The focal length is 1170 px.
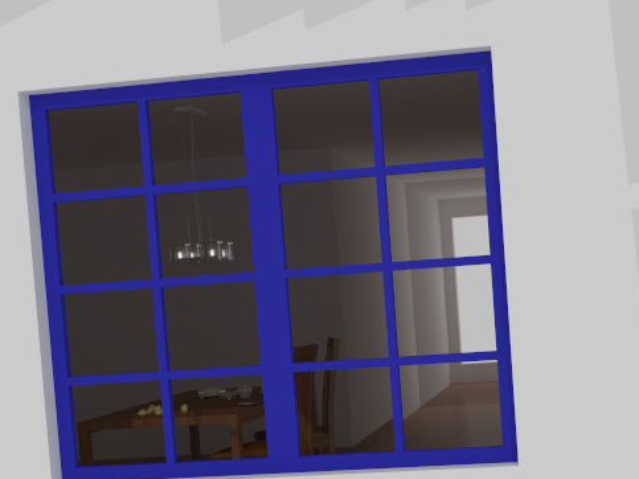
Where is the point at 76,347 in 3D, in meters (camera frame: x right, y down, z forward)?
(-2.01, 0.90, 9.91)

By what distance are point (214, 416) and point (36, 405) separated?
203 centimetres

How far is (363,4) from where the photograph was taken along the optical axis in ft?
13.5

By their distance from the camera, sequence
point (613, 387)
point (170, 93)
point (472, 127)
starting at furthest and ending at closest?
point (472, 127) > point (170, 93) > point (613, 387)

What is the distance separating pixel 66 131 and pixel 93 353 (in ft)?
8.59

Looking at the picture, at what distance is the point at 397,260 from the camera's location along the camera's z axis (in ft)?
40.1

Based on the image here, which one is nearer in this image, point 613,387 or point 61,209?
point 613,387

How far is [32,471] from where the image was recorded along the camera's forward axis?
4335 millimetres

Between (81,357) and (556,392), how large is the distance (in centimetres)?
661

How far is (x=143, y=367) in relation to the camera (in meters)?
9.77

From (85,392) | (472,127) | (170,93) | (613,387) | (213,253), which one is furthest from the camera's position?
(85,392)

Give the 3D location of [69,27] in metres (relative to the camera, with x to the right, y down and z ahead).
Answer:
(-0.88, -0.74, 4.34)

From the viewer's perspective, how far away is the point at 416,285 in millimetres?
13343

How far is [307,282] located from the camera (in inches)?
373

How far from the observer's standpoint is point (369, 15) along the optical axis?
4.09m

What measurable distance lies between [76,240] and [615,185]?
22.1 feet

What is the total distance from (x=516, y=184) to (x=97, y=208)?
6.43m

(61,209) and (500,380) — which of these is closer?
(500,380)

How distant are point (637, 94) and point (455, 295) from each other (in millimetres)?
12053

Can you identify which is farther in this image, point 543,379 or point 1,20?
point 1,20

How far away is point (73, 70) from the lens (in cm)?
434

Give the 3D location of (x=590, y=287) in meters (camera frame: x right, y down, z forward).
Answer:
(0.91, 0.16, 3.90)

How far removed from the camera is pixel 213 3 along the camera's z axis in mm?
4223
